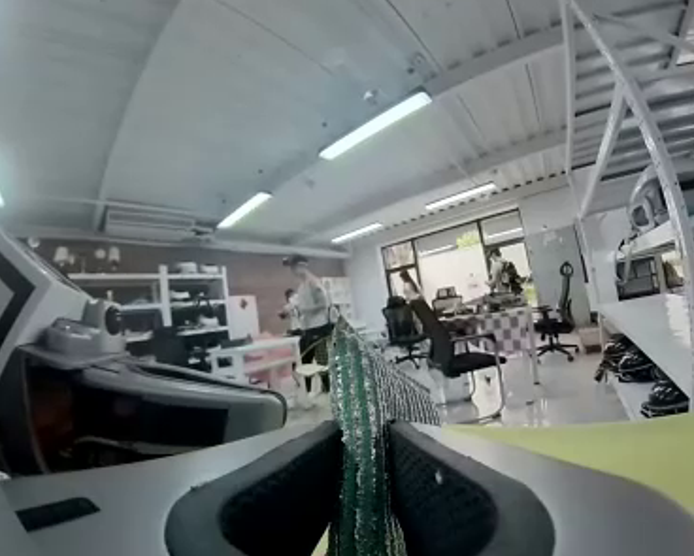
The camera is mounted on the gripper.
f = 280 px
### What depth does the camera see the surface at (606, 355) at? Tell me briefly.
I'd estimate 1.70 metres.

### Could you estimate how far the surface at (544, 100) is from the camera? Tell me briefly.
2.55 metres, roughly.

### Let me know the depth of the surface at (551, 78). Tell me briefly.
Approximately 2.18 metres.

